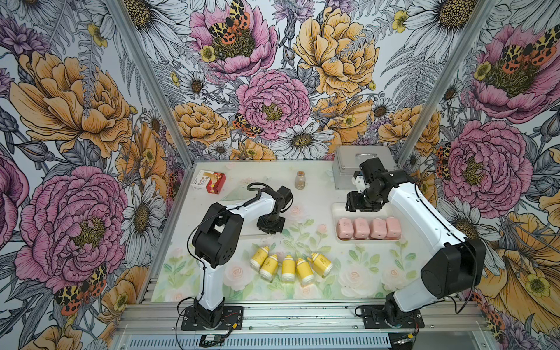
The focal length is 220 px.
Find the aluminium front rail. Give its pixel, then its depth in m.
(300, 317), 0.773 m
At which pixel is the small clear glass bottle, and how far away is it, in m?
(300, 177), 1.055 m
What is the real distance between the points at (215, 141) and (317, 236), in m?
0.71
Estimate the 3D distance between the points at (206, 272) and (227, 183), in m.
0.64
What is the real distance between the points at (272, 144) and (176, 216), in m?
0.59
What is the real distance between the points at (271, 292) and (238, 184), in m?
0.55
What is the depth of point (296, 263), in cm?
81.2
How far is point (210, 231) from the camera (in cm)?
53.9
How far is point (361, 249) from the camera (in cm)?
91.8
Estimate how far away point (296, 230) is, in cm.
97.1
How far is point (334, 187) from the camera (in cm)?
112.1
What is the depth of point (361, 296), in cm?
80.6
